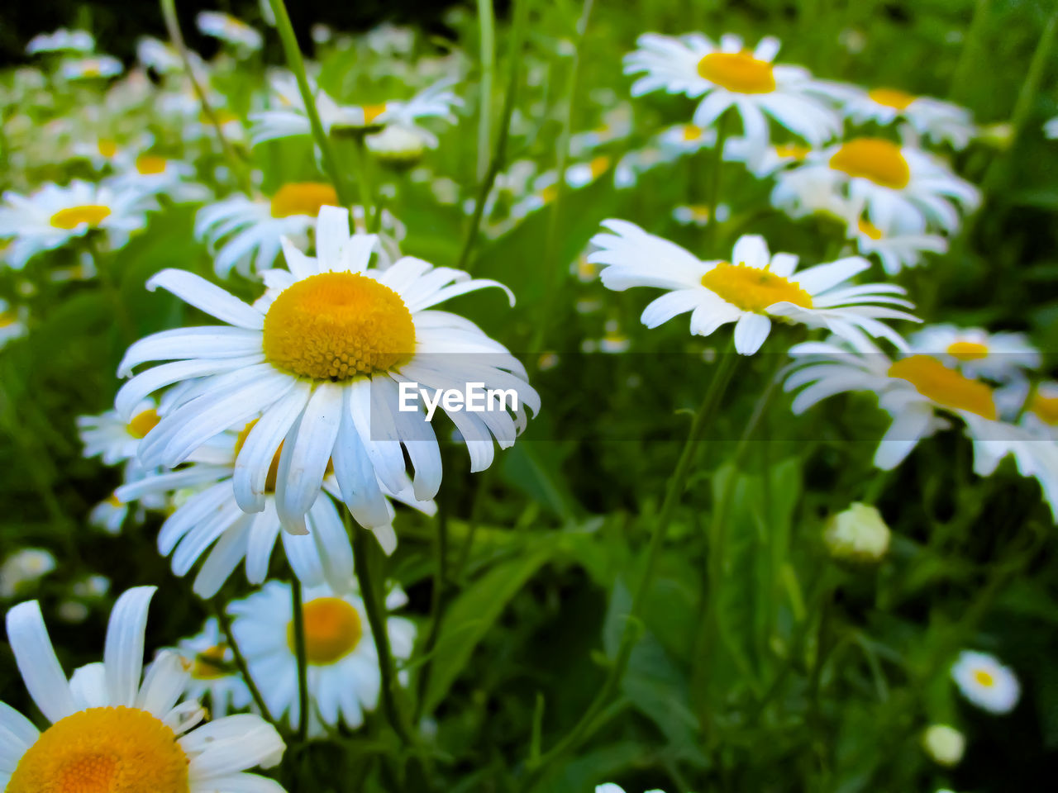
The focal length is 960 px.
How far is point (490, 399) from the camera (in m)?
0.126
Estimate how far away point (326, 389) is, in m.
0.125
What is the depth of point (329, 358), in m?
0.125
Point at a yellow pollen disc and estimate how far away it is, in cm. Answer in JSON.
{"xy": [337, 328], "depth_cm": 12.5}
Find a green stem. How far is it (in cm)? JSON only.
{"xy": [301, 656], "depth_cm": 13.4}
